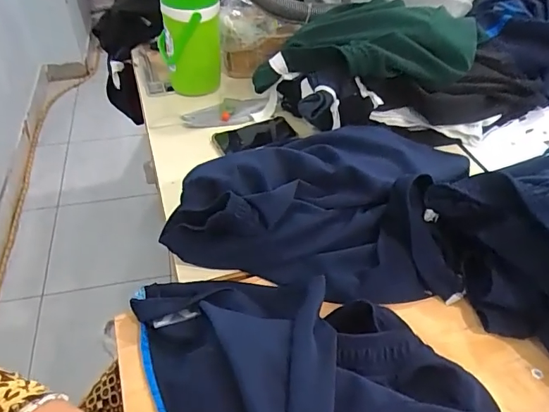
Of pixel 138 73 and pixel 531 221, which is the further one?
pixel 138 73

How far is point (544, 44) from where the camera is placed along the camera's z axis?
3.177ft

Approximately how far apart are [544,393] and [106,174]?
1.707 meters

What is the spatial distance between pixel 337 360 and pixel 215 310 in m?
0.145

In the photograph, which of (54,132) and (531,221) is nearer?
(531,221)

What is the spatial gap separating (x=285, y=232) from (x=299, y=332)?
0.153 meters

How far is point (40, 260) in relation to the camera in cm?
153.5

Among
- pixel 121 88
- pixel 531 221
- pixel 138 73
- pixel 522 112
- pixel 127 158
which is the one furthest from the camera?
pixel 127 158

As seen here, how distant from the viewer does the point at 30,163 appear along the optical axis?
182.1 centimetres

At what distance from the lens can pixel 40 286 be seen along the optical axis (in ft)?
4.742

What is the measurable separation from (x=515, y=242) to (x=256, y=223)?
30.8 cm

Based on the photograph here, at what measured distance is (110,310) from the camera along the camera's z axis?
4.603 ft

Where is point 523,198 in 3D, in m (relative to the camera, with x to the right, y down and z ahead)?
(0.284, -0.009, 0.521)

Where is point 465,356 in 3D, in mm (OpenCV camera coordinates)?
(223, 176, 544)

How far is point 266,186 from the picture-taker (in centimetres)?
61.3

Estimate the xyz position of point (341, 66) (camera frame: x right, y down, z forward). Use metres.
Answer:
(0.111, -0.232, 0.744)

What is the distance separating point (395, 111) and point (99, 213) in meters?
1.265

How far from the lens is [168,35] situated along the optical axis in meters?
0.824

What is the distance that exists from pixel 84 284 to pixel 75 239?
0.702 ft

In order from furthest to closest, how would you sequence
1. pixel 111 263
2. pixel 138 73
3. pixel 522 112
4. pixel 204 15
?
pixel 111 263 → pixel 138 73 → pixel 522 112 → pixel 204 15

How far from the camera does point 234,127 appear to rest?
847mm

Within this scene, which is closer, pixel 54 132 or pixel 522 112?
pixel 522 112

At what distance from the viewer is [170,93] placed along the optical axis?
924 millimetres
